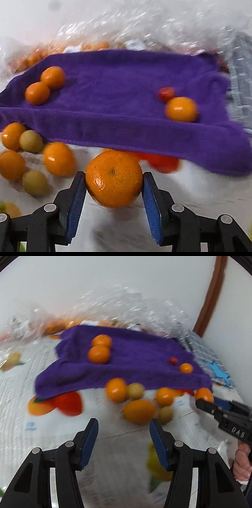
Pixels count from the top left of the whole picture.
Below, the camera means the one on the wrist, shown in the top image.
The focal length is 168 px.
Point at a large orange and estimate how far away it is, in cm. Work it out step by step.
Position in the image: (114, 179)
Edge pixels: (85, 175), (142, 183)
Span in pixels = sqrt((142 - 85)^2 + (183 - 175)^2) = 58 px
Real span: about 3.8 cm
Distance from the camera = focal length * real span / span in pixels = 168 * 3.8 / 58 = 11.0 cm
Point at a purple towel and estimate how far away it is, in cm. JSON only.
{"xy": [124, 101], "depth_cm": 22.8}
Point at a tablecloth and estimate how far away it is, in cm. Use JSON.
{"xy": [205, 206], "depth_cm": 11.8}
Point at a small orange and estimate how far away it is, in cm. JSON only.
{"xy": [181, 109], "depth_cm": 17.0}
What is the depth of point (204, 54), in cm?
26.5
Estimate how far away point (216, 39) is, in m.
0.251
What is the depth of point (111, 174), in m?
0.104
